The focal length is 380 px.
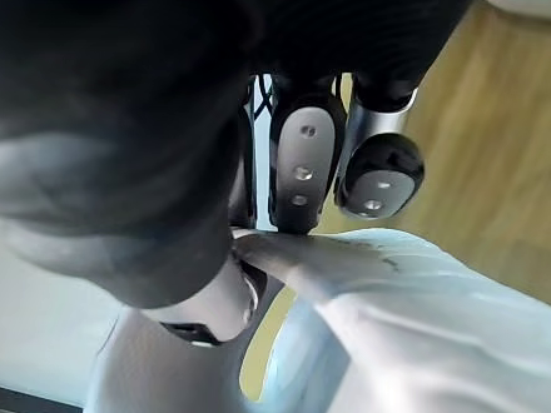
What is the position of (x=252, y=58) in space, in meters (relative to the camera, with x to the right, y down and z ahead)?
(-0.004, -0.027, 0.069)

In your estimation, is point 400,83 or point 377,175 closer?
point 400,83

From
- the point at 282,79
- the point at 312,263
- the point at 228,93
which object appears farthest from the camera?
the point at 312,263

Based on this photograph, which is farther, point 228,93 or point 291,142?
point 291,142

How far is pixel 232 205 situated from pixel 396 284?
52mm

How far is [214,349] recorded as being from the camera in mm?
119

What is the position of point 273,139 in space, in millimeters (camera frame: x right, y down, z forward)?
(-1, -17, 100)

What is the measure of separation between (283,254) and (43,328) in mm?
285

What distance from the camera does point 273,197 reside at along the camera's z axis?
0.12m

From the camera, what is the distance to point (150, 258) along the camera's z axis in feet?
0.22

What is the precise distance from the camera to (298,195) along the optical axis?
119 millimetres

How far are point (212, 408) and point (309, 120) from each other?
9.2 cm

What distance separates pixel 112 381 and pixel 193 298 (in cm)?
4.2

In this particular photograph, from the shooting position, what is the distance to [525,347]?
82 millimetres

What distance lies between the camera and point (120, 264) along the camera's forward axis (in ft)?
0.22

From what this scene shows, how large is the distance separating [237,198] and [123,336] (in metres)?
0.05

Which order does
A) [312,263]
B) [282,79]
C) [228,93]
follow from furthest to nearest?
[312,263] > [282,79] > [228,93]

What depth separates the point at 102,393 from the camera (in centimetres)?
10.2

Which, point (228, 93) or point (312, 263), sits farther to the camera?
point (312, 263)

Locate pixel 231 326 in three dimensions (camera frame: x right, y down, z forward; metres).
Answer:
(-0.012, 0.033, 0.102)

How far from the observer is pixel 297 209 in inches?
4.92

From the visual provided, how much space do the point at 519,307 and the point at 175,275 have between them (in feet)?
0.27

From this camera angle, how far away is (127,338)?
0.337 ft
